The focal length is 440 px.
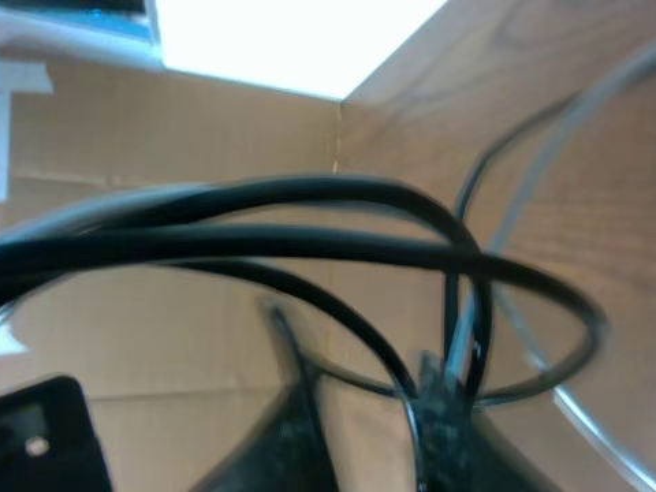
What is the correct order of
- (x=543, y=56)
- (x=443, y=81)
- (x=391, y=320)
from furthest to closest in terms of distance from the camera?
(x=391, y=320)
(x=443, y=81)
(x=543, y=56)

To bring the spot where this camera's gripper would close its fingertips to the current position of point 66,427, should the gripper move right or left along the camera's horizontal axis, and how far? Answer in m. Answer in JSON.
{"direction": "left", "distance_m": 0.076}

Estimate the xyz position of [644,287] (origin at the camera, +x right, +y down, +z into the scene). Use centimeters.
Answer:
(21.4, 2.8, 28.4)

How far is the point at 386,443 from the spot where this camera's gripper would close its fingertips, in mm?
629

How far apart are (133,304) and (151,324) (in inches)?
1.95

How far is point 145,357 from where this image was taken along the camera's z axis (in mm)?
848

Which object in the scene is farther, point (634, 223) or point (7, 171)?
point (7, 171)

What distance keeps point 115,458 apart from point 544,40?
939 mm

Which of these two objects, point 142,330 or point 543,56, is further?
point 142,330

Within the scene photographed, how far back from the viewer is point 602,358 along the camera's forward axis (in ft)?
1.031

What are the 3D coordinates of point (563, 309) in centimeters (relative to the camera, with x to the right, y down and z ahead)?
(19.3, 5.2, 34.9)

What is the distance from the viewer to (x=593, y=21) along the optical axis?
333 mm

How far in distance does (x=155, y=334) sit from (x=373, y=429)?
1.443 ft

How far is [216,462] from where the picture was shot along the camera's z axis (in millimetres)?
890

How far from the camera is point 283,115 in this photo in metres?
0.906

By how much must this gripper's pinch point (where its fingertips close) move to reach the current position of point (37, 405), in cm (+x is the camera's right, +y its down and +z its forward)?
(-8.3, 0.8, 2.8)

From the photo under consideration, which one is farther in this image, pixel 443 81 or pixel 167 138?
pixel 167 138

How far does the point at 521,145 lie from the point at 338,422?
66.1 centimetres

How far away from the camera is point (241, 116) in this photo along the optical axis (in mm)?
881

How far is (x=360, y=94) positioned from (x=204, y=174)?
13.10 inches

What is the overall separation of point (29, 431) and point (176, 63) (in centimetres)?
82.8

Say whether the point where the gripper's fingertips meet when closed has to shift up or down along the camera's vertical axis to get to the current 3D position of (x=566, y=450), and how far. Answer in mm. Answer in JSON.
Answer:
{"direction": "down", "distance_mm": 129}

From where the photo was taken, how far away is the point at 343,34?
2.194 ft

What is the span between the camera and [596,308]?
12.58 inches

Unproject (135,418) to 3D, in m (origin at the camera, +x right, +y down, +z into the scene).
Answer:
(-0.356, 0.321, 0.849)

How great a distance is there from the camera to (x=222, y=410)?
2.918 feet

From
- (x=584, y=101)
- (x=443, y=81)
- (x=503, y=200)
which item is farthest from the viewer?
(x=443, y=81)
